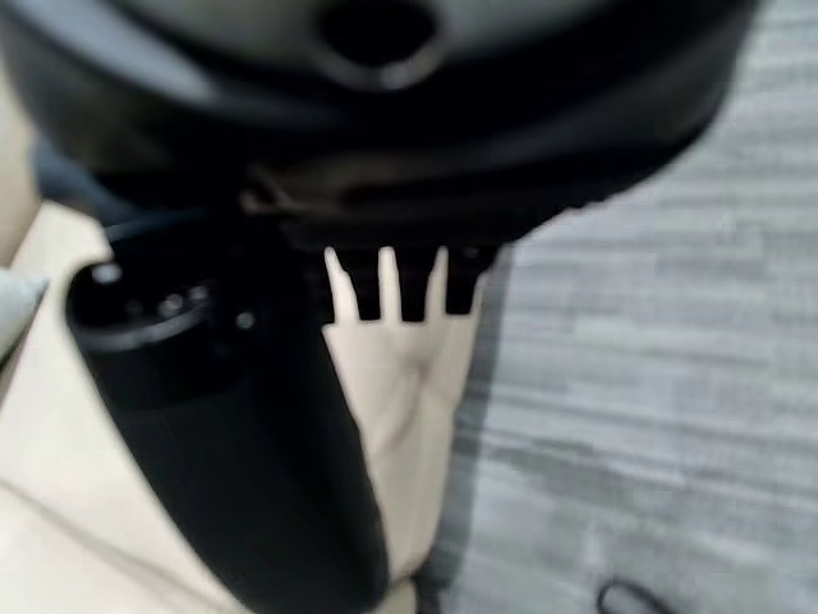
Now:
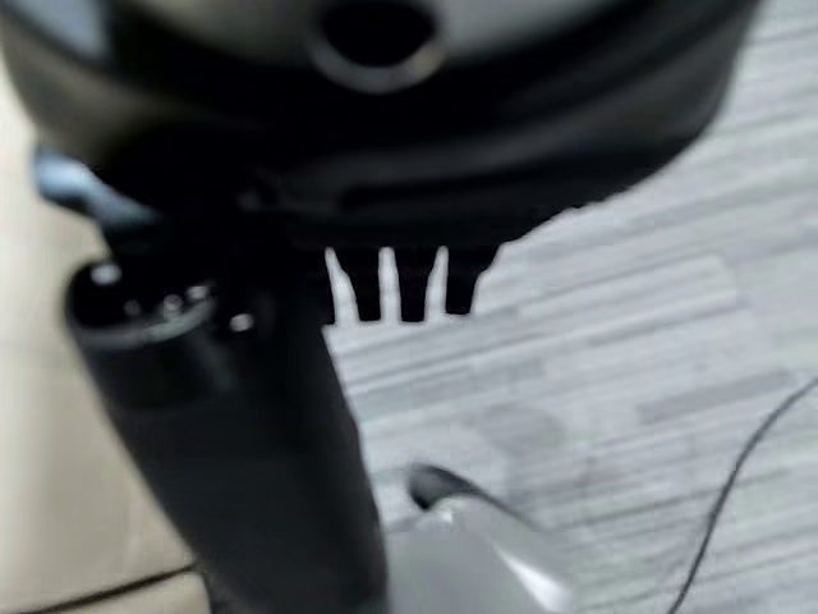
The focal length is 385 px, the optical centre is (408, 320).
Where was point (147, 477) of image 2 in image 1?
on the gripper
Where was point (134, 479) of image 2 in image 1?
[463, 493]
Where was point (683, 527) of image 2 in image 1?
out of view
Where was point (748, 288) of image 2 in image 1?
out of view
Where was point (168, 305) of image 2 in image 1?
on the gripper
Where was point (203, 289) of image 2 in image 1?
on the gripper
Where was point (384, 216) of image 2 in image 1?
on the gripper
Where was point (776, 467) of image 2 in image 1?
out of view
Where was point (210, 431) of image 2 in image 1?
on the gripper
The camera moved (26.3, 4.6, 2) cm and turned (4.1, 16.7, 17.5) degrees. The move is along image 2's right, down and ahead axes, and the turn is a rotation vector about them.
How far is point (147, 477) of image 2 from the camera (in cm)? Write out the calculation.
Same point in image 1: it moves with the camera, so can't triangulate
Estimated depth ≈ 6.8 cm
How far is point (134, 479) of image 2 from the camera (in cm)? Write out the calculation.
Same point in image 1: (463, 493)
Lens distortion: small
With the camera's turn undone = (463, 493) rotated by (-4.1, -16.7, -17.5) degrees = (406, 515)
Disparity in x = 406 − 134 = 272 px
Pixels from centre = 406 − 408 = -2 px
Depth = (focal length × move right − pixels from centre × move ahead) ÷ disparity = (385 × 26.3 − (-2) × 2) ÷ 272 = (10125.5 − (-4)) ÷ 272 = 10129.5 ÷ 272 = 37.2 cm
